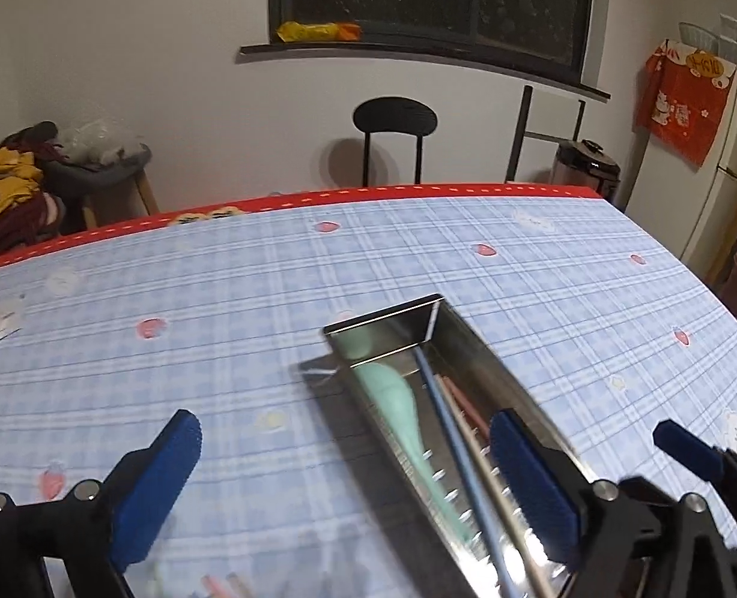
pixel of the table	(166, 312)
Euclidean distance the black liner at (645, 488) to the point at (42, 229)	No black liner in view
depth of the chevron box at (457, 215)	Not in frame
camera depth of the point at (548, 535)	68mm
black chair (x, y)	(393, 126)
